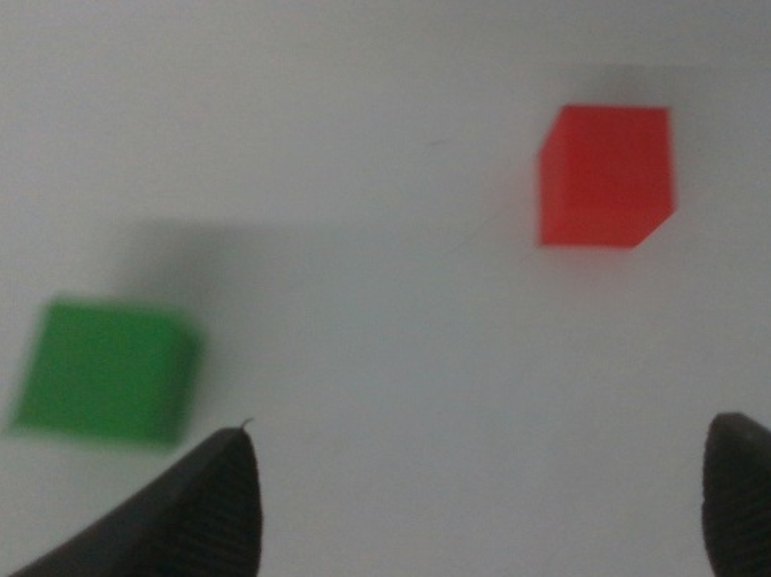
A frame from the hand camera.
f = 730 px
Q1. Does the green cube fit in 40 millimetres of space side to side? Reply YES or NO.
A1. NO

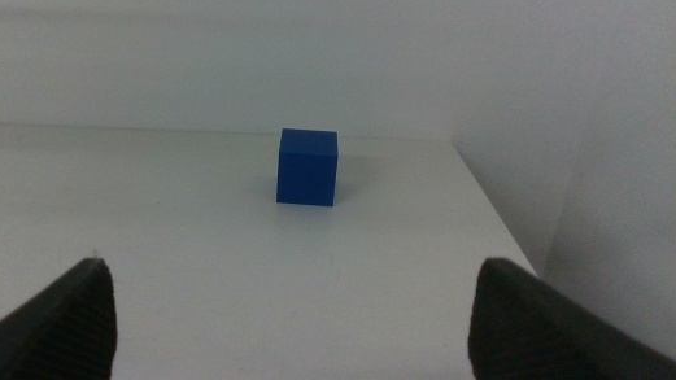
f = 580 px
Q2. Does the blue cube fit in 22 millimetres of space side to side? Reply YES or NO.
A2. NO

